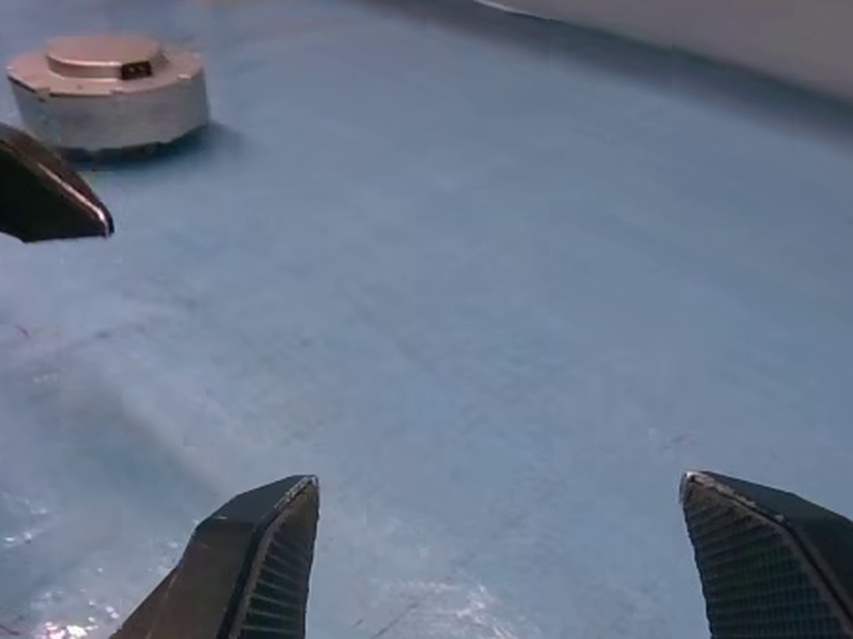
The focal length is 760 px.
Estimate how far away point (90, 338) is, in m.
0.313
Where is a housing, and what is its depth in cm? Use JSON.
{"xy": [115, 123], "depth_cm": 41.2}
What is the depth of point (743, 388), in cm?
29.6
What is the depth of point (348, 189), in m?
0.436
